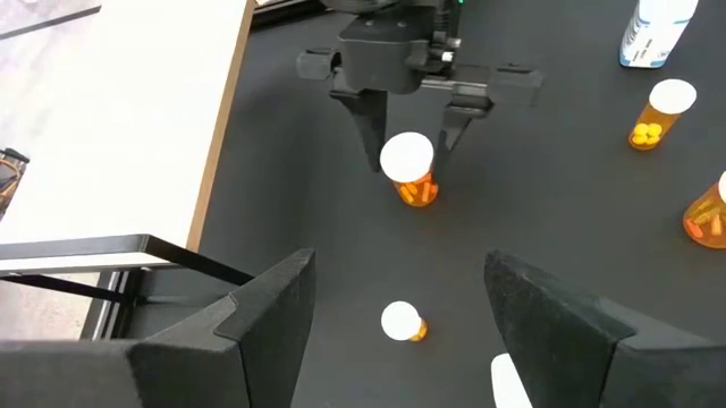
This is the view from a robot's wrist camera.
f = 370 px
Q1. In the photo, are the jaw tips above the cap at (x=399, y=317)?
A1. yes

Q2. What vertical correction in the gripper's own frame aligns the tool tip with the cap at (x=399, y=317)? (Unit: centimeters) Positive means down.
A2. +10.9

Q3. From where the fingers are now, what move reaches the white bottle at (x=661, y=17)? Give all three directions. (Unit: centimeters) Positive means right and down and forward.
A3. [+23.2, -10.1, +23.8]

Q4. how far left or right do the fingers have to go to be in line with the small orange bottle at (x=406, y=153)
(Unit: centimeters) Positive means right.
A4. +2.3

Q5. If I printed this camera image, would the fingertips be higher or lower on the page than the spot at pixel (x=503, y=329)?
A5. higher

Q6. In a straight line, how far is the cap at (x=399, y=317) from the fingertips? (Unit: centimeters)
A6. 16.6

